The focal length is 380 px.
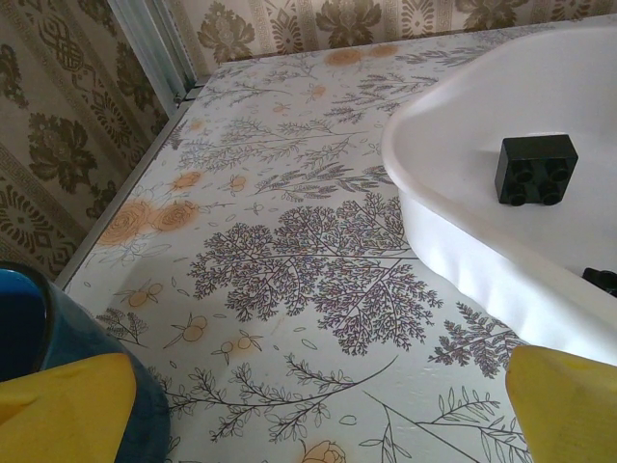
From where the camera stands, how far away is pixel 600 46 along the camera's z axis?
19.8 cm

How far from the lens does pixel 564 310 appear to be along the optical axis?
11.7cm

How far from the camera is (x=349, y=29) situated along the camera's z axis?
403 millimetres

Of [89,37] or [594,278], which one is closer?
[594,278]

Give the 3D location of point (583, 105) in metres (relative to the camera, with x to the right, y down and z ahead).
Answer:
(0.160, -0.074, 0.219)

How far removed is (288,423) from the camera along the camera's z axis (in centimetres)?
15.8

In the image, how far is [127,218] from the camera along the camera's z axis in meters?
0.274

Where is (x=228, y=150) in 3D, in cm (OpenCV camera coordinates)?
(-6.8, -6.7, 30.8)

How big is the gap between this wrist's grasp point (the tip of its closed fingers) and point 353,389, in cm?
7.8

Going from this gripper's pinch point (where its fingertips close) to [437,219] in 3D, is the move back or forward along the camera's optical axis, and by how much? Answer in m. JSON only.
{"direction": "forward", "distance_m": 0.052}

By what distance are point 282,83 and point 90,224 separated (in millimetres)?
230

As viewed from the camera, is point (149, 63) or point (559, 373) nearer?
point (559, 373)

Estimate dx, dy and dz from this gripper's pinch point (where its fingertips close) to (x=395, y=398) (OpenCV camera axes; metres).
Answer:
(0.033, 0.036, 0.063)

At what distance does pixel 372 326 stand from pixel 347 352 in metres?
0.018

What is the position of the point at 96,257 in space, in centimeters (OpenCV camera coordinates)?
(-14.5, 1.7, 25.1)

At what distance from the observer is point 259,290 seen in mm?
207

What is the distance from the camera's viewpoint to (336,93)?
0.338 metres

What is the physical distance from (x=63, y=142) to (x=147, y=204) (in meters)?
0.122

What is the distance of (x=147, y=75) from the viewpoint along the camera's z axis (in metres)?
0.431

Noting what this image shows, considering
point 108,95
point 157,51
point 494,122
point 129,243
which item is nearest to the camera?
point 494,122

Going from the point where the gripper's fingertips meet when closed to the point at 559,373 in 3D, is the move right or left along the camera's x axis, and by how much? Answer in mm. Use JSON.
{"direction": "right", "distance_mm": 48}

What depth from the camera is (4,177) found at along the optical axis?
280 mm

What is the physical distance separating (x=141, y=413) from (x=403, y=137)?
0.539 feet

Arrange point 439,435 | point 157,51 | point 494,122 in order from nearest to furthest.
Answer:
point 439,435 → point 494,122 → point 157,51

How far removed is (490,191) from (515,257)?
113 millimetres

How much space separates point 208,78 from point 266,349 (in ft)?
1.253

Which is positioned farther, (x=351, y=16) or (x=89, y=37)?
(x=351, y=16)
